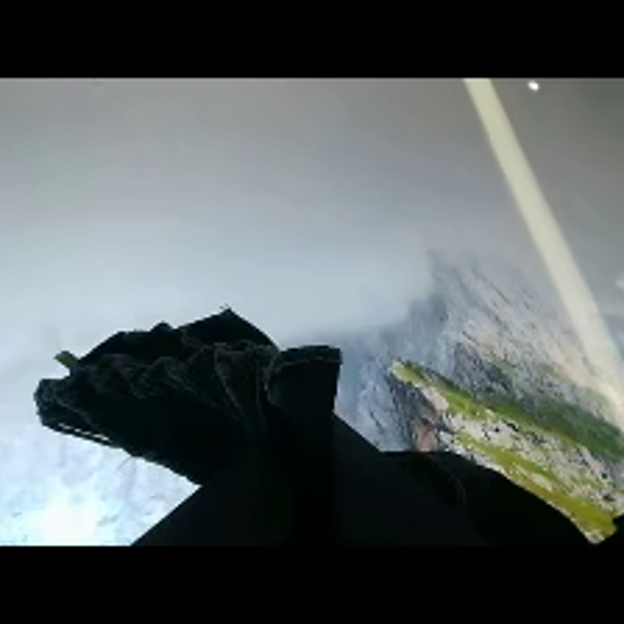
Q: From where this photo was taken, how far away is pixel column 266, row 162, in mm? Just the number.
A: 608
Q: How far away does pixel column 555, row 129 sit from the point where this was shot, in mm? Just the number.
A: 734
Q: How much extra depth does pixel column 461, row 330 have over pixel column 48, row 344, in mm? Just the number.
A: 91
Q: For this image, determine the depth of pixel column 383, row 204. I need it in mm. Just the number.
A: 614
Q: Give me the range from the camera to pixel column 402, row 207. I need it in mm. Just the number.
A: 618
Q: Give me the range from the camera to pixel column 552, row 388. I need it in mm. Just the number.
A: 553
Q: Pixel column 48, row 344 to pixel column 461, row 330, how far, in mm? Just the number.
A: 324
